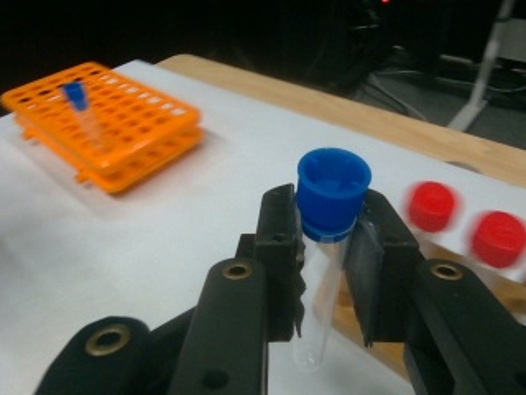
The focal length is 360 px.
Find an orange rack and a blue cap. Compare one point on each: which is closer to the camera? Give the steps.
Orange rack: pixel (147, 120), depth ≈ 36.9 cm
Blue cap: pixel (332, 170), depth ≈ 8.5 cm
Compare the depths: 8.5 < 36.9
Closer: blue cap
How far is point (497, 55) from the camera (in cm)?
142.0
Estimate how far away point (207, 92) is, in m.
0.513
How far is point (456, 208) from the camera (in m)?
0.144
